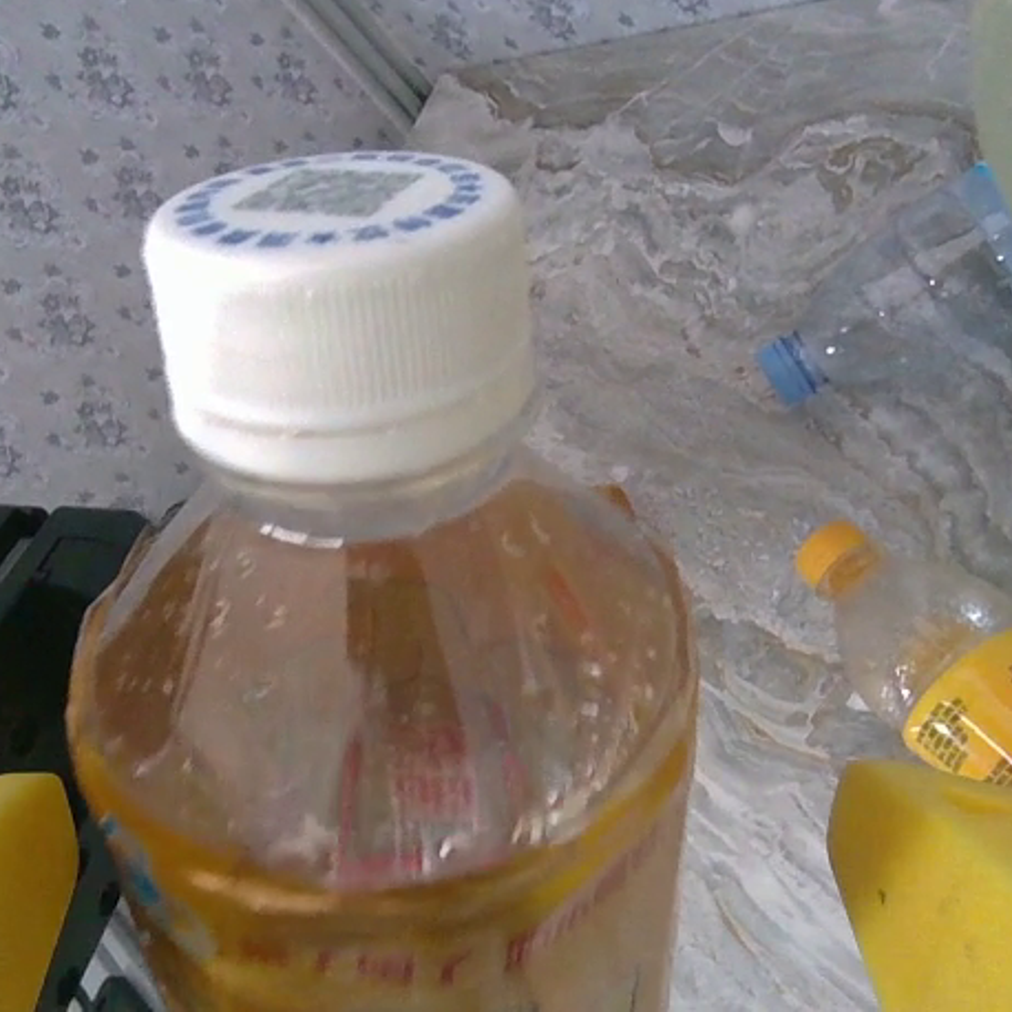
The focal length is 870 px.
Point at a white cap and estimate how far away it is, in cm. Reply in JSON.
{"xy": [343, 317], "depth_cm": 6.4}
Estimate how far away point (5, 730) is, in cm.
14.3
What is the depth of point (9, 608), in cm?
14.3
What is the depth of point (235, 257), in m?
0.06
